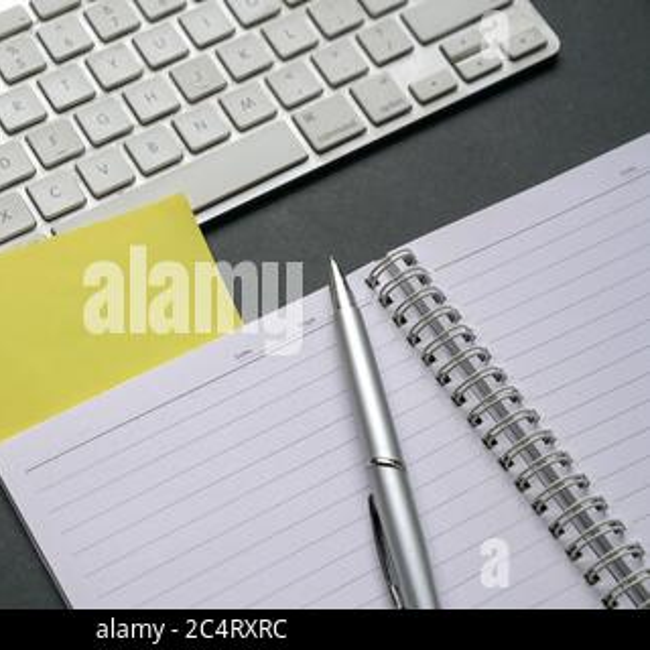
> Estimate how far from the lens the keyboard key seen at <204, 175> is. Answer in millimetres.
671 millimetres
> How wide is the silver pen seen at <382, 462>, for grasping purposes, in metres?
0.010 metres
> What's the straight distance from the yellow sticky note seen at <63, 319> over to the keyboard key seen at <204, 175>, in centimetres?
7.0 centimetres
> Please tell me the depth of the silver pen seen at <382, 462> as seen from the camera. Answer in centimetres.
61.8 centimetres
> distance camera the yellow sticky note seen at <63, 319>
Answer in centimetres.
65.2 centimetres
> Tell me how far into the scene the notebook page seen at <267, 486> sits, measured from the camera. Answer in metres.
0.622 metres
